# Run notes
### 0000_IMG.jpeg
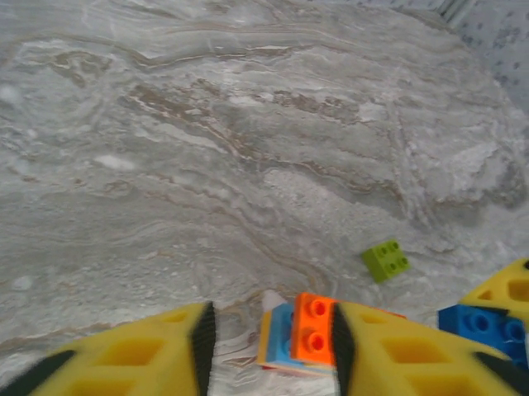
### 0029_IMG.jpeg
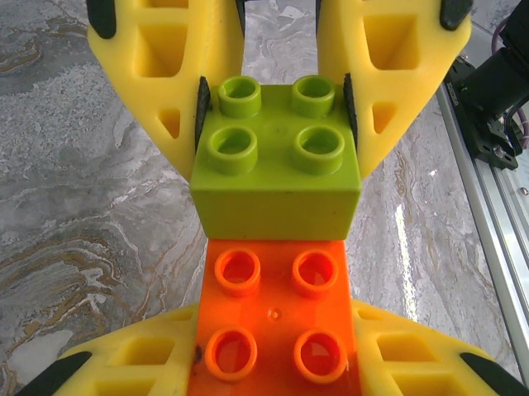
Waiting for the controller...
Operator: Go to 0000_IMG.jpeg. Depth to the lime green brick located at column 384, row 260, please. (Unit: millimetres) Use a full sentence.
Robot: The lime green brick located at column 384, row 260 sits 300 millimeters from the camera.
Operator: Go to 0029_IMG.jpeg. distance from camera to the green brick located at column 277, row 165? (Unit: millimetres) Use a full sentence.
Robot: Along the camera's viewing axis, the green brick located at column 277, row 165 is 62 millimeters out.
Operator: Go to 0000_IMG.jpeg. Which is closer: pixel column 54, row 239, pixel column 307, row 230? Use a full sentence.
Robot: In the depth comparison of pixel column 54, row 239 and pixel column 307, row 230, the closer one is pixel column 54, row 239.
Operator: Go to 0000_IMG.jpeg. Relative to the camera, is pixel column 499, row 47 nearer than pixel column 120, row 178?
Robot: No.
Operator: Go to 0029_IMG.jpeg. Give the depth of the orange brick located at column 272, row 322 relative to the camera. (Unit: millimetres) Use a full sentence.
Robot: By my estimate, the orange brick located at column 272, row 322 is 64 millimeters from the camera.
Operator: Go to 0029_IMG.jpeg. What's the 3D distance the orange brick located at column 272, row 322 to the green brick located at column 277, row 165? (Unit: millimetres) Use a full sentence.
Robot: Going straight from the orange brick located at column 272, row 322 to the green brick located at column 277, row 165 covers 31 millimeters.
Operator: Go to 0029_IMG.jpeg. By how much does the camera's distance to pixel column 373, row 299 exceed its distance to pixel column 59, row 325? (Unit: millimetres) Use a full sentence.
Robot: The difference in camera distance, pixel column 373, row 299 minus pixel column 59, row 325, is 73 millimeters.
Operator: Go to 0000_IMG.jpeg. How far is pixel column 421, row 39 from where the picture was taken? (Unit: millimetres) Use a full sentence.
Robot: In camera coordinates, pixel column 421, row 39 has a depth of 583 millimeters.
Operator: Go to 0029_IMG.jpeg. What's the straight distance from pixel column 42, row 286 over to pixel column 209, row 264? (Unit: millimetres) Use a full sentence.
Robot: The distance separating pixel column 42, row 286 and pixel column 209, row 264 is roughly 110 millimeters.
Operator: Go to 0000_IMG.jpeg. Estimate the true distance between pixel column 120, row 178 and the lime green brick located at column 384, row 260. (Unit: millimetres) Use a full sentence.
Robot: A straight line from pixel column 120, row 178 to the lime green brick located at column 384, row 260 would be 247 millimeters long.
